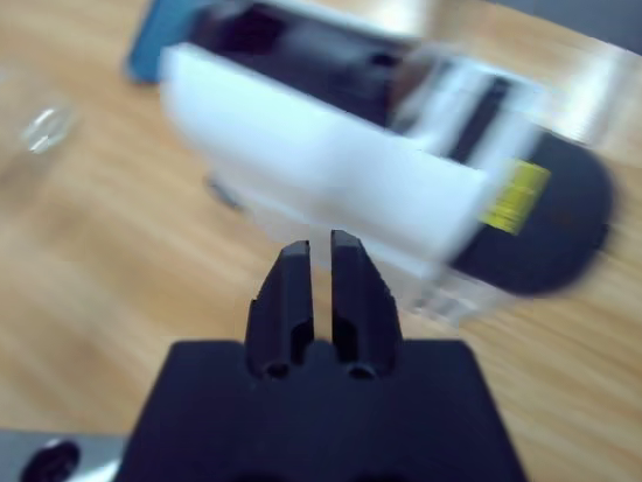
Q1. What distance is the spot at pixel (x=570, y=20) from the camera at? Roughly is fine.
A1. About 142 centimeters.

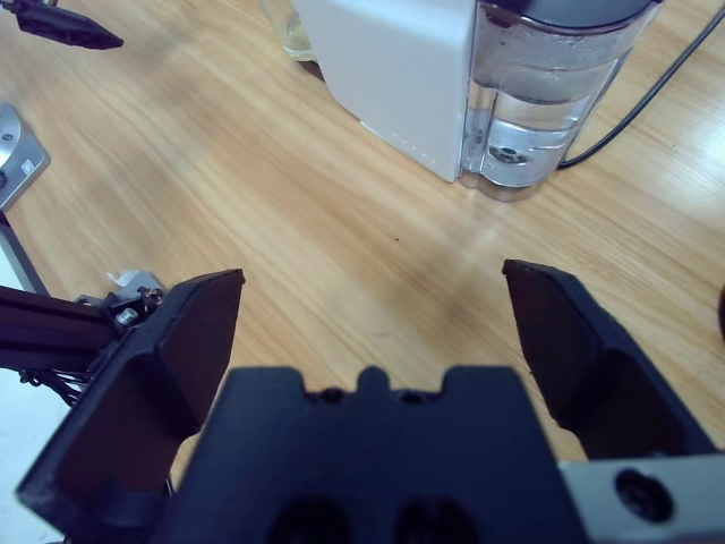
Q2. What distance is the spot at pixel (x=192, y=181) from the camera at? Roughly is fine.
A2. About 38 centimeters.

